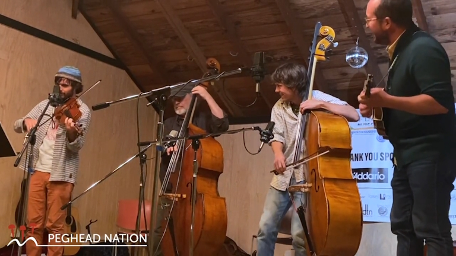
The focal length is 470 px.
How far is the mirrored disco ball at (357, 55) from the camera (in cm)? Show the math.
Edge pixels: (357, 45), (357, 68)
Real span parallel to the image plane ≈ 18.3 cm
Apparent span = 68 - 45 = 23 px
Depth = focal length * real span / apparent span = 470 * 18.3 / 23 = 374.0 cm
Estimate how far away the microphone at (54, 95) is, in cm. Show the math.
Edge pixels: (54, 85), (57, 106)
Real span parallel to the image plane ≈ 14.2 cm
Apparent span = sqrt((57 - 54)^2 + (106 - 85)^2) = 21 px
Depth = focal length * real span / apparent span = 470 * 14.2 / 21 = 317.8 cm
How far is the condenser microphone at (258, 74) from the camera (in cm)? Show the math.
Edge pixels: (257, 52), (257, 93)
Real span parallel to the image plane ≈ 20.5 cm
Apparent span = 93 - 52 = 41 px
Depth = focal length * real span / apparent span = 470 * 20.5 / 41 = 235.0 cm
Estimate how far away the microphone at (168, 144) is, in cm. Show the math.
Edge pixels: (178, 131), (160, 151)
Real span parallel to the image plane ≈ 15.9 cm
Apparent span = sqrt((178 - 160)^2 + (151 - 131)^2) = 27 px
Depth = focal length * real span / apparent span = 470 * 15.9 / 27 = 276.8 cm
